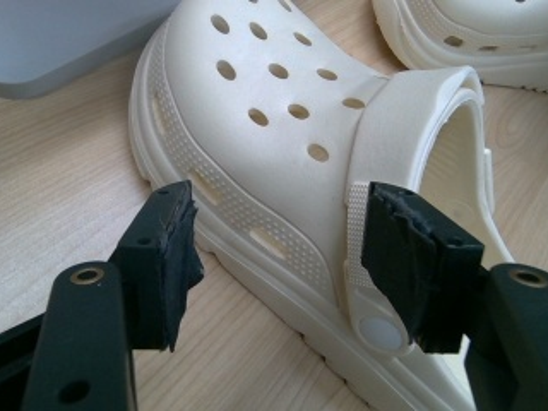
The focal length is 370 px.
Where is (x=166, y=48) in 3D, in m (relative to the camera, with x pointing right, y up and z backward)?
(-0.045, 0.066, -0.153)

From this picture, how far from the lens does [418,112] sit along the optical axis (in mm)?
126

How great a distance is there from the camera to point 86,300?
6.1cm

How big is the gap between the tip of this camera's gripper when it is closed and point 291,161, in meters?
0.035

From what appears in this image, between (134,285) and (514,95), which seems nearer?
(134,285)

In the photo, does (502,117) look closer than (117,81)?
No

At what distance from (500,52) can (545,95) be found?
0.345ft

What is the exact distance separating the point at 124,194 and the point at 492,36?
28.0 centimetres

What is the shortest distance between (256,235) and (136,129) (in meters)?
0.077

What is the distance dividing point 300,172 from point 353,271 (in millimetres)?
42

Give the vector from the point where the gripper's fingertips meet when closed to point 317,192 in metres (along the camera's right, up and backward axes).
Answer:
(0.015, 0.007, -0.026)

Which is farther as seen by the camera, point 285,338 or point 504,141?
point 504,141

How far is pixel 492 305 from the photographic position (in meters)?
0.070

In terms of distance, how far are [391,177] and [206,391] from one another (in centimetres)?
12.0

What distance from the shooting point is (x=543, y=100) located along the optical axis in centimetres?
36.5

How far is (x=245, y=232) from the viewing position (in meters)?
0.156

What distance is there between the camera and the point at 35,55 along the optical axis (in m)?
0.173

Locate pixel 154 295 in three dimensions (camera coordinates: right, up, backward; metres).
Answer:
(-0.024, -0.018, -0.074)

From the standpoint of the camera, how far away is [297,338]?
185mm

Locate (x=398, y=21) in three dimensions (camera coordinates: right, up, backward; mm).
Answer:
(91, 136, -281)

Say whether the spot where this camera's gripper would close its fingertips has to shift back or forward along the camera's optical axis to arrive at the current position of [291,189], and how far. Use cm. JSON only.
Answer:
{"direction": "forward", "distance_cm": 2.8}

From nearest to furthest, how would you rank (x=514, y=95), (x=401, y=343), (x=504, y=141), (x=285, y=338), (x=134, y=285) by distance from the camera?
(x=134, y=285)
(x=401, y=343)
(x=285, y=338)
(x=504, y=141)
(x=514, y=95)

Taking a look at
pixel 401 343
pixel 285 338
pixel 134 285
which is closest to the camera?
pixel 134 285

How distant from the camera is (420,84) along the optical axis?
134 millimetres

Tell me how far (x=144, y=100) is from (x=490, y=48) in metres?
0.269

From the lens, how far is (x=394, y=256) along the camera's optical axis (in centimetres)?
9.1

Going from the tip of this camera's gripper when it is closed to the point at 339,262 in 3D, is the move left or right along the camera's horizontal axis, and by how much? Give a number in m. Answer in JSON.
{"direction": "right", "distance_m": 0.024}
